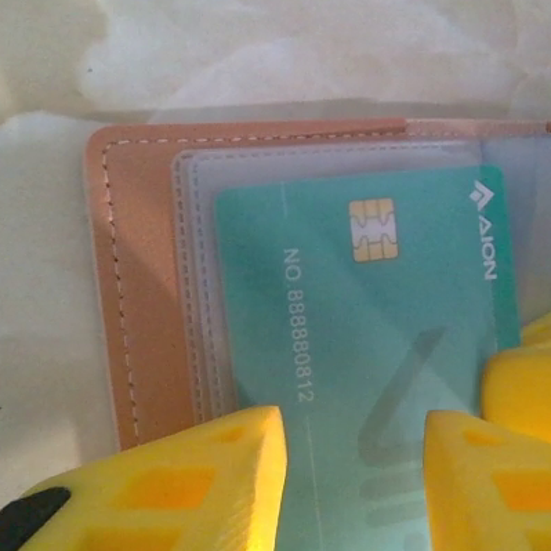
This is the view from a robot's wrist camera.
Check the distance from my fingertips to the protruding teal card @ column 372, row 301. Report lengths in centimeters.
2.4
